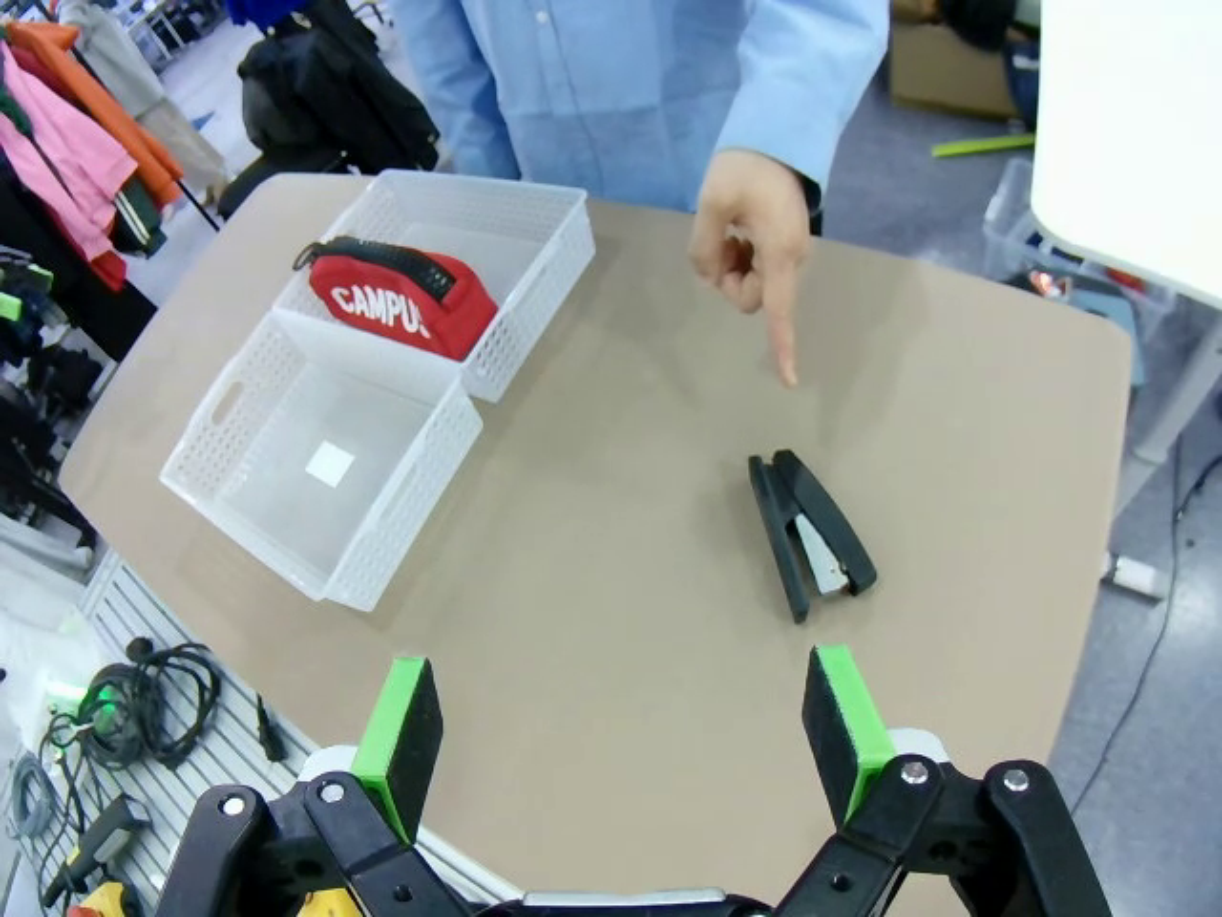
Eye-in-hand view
Which is the more distant of the white label near column 329, row 467 and the stapler near column 799, row 514?
Answer:
the white label
Tell me how wide the stapler near column 799, row 514 is.
Answer:
about 2.1 inches
